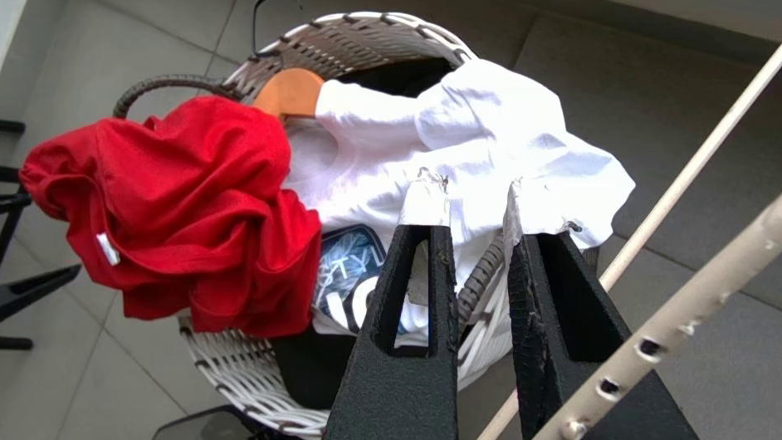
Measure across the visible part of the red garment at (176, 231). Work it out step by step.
True size: about 17.2 cm
Opposite edges: (79, 255), (300, 203)
Size in the image = sqrt((300 - 79)^2 + (255 - 203)^2) = 227 px
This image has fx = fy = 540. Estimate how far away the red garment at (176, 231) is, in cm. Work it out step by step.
Depth = focal length * true size / size in the image = 540 * 17.2 / 227 = 40.9 cm
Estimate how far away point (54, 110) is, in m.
1.282
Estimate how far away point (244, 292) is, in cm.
40.2
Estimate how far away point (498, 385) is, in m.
0.685
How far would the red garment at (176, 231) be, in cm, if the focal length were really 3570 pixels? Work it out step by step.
Depth = focal length * true size / size in the image = 3570 * 17.2 / 227 = 270.5 cm
